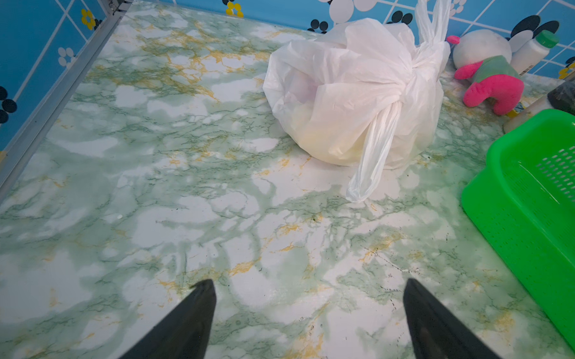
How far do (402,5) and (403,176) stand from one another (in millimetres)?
374

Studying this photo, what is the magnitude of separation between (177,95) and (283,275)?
29.9cm

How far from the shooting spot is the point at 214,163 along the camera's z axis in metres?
0.31

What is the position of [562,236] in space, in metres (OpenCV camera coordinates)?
(0.448, 0.089, 0.313)

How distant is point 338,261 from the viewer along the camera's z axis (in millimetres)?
273

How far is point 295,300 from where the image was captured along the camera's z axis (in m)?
0.25

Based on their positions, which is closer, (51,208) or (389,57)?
(389,57)

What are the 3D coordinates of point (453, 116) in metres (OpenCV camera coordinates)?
(0.341, -0.121, 0.405)

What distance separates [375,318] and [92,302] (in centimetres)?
29.6

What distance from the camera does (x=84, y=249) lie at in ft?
0.84

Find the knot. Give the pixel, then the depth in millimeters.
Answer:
(408,84), 233 millimeters

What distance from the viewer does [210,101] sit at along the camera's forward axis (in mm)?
354

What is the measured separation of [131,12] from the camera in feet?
1.36

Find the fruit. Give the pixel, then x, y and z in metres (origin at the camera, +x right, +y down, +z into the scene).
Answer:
(307, 141), at (0.029, -0.049, 0.285)

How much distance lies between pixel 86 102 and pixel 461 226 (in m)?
0.57

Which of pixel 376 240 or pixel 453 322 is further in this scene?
pixel 376 240

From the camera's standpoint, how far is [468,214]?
312mm

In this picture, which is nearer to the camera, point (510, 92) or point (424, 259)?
point (424, 259)

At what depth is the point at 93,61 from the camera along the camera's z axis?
1.193 feet
